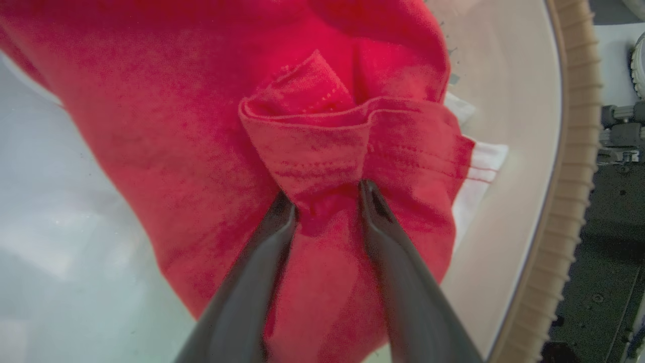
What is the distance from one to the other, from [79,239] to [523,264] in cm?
19.3

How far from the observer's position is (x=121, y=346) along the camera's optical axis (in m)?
0.115

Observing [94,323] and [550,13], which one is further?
[94,323]

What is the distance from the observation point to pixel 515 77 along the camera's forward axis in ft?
0.334

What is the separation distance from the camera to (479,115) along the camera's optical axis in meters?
0.114

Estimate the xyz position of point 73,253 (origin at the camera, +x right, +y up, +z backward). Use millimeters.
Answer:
(-121, -40, -111)

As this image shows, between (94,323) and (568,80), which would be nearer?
(568,80)

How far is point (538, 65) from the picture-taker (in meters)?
0.095

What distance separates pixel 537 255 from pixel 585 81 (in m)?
0.064

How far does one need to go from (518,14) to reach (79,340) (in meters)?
0.243

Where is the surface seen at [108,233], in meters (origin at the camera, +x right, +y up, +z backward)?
(-0.109, -0.032, -0.118)

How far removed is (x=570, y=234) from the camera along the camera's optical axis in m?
0.076

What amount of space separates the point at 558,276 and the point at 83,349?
201 mm

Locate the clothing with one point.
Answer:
(312, 151)

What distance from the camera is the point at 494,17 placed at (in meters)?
0.099

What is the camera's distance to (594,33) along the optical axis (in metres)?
0.077

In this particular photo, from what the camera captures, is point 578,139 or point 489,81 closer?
point 578,139

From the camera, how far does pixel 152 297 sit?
0.124 m
